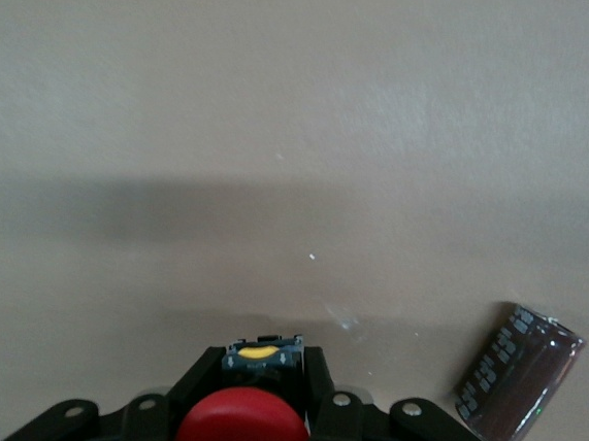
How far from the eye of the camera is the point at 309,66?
182mm

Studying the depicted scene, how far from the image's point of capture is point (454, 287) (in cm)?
19.7

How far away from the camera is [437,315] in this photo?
0.654 feet

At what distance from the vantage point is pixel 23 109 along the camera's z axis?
0.614ft

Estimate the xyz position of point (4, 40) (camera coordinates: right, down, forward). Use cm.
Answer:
(-13.5, -8.4, 18.2)

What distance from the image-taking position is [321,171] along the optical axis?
18.9 cm

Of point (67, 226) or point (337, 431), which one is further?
point (67, 226)

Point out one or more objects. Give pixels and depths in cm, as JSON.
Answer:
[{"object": "red button", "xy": [239, 428], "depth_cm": 10.5}]

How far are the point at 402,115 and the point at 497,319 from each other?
0.111m

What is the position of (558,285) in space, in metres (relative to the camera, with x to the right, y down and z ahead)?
(0.129, 0.032, 0.196)

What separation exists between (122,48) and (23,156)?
0.072 m

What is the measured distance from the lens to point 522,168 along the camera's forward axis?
18.7cm

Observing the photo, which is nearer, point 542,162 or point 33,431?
point 33,431

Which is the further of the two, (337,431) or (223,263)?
(223,263)

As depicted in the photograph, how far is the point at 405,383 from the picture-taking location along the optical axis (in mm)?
205

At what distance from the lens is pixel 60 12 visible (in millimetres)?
180

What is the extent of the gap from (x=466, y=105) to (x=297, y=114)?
0.078 metres

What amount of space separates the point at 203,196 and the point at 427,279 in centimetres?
11.6
